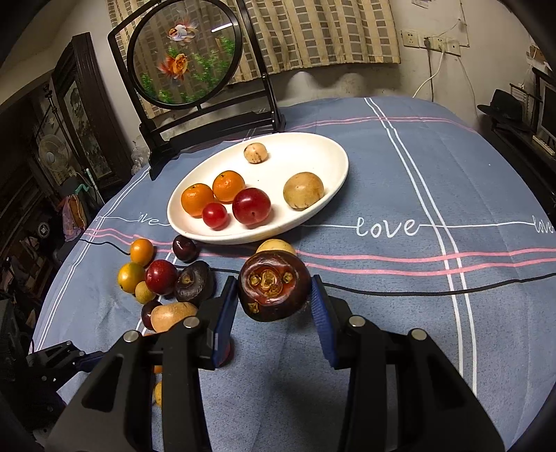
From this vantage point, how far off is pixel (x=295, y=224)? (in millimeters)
197 mm
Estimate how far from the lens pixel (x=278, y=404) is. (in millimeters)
110 mm
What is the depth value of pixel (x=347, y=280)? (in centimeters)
17.0 cm
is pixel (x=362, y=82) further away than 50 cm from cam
yes
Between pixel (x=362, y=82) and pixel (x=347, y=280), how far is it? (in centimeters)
102.7 cm
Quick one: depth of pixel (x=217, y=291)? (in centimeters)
19.9 cm
